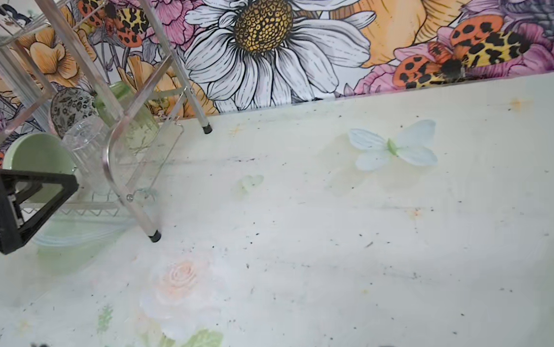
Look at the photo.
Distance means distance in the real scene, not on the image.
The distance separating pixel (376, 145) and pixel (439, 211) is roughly 120mm.
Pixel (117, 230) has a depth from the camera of 480mm.
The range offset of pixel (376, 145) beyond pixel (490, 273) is 141mm.
